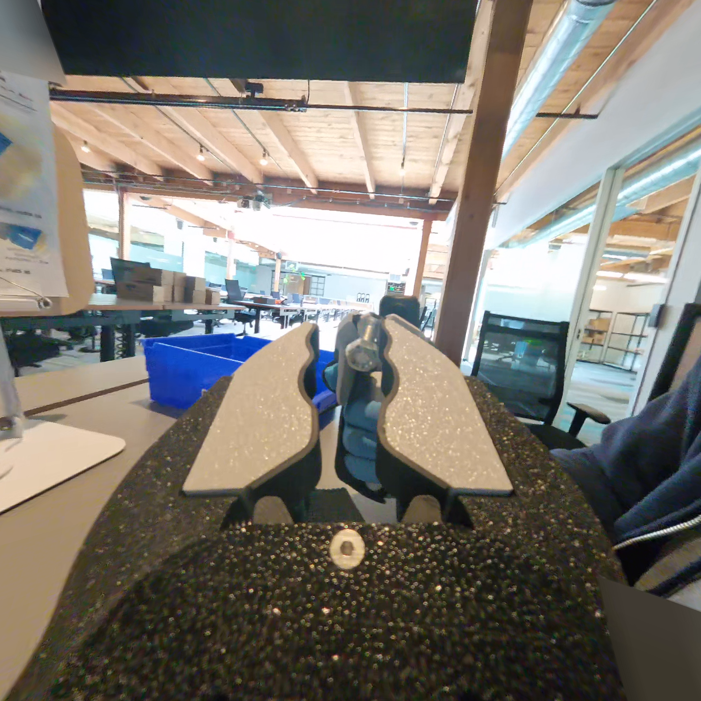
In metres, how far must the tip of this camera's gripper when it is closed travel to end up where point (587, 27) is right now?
2.664

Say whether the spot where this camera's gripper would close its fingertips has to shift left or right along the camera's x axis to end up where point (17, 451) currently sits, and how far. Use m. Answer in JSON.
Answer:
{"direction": "left", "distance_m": 0.349}

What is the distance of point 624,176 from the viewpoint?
2514mm

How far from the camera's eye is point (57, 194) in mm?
349

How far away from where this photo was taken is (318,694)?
0.036 metres

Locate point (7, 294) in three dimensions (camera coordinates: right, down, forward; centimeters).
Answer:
(-36.1, -5.9, 30.9)

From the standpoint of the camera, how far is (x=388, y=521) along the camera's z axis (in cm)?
28.5

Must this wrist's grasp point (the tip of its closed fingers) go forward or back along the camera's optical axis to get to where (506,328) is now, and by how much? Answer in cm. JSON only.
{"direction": "forward", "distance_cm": 147.6}

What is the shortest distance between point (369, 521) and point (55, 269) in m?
0.459

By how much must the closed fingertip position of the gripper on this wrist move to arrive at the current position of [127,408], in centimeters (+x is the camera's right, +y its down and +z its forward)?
(-33.9, 10.0, 30.7)

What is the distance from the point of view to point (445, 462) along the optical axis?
67 mm

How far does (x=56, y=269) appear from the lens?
0.353 metres

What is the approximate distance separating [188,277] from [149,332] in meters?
0.660

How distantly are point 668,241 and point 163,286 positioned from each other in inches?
226.39

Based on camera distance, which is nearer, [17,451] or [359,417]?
[359,417]

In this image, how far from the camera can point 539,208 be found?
150.50 inches

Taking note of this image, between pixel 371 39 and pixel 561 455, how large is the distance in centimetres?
255.8

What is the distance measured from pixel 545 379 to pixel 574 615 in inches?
72.56

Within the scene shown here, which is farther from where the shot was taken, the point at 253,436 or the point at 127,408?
the point at 127,408

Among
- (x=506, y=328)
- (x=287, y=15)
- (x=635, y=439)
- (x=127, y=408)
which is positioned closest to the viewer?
(x=635, y=439)

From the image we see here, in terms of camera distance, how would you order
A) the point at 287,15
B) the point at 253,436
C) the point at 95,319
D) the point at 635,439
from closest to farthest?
the point at 253,436 → the point at 635,439 → the point at 95,319 → the point at 287,15

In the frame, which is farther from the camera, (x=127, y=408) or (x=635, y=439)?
(x=127, y=408)

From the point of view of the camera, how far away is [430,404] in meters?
0.082

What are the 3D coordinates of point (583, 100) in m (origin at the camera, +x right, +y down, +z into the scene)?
(2.397, -2.570, 3.029)

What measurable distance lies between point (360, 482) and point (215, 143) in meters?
6.049

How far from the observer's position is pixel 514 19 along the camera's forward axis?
155.4 cm

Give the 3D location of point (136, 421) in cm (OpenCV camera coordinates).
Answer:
(-30.2, 10.0, 41.4)
